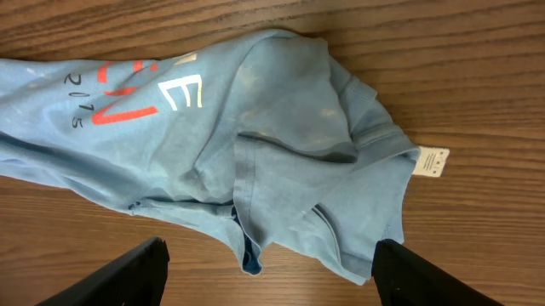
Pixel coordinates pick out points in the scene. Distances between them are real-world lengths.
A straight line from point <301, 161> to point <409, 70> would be 9.9 cm long.
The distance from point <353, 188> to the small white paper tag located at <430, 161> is 6.7 cm.
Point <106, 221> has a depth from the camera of 30.3 cm.
